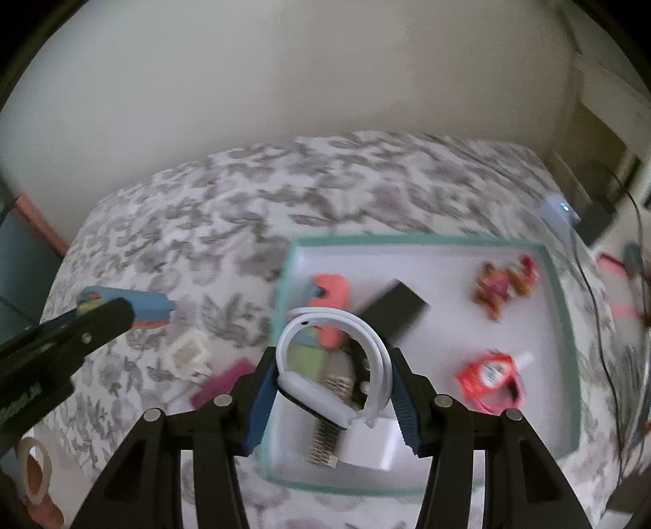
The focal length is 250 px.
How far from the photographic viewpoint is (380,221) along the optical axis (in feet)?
0.942

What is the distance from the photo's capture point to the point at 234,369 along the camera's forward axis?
223 mm

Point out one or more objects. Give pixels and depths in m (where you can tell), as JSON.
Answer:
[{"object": "metal watch strap", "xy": [330, 431], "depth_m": 0.175}, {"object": "white smartwatch band", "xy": [338, 366]}, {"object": "tape roll", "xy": [35, 472]}, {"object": "teal-rimmed white tray", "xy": [562, 309]}, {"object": "black block", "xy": [397, 311], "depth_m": 0.202}, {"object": "pink bar", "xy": [226, 383], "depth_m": 0.217}]

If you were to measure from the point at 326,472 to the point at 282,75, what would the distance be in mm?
589

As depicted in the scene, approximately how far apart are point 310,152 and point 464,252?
0.299m

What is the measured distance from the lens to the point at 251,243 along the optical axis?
0.303m

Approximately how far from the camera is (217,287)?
0.281 m

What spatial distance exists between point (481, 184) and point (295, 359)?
0.345 metres

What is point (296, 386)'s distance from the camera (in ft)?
0.327

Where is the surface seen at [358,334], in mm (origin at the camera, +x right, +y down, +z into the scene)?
(13, 21, 110)

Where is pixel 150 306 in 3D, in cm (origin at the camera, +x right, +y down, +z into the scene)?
(-10.7, 1.2, 12.2)

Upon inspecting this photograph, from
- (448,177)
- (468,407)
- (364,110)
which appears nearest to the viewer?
(468,407)

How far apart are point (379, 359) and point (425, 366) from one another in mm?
122

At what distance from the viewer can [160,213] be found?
1.280ft

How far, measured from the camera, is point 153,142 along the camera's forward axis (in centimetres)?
44.3

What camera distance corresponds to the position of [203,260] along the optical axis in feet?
1.006

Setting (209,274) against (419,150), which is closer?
(209,274)

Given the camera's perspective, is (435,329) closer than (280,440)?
No
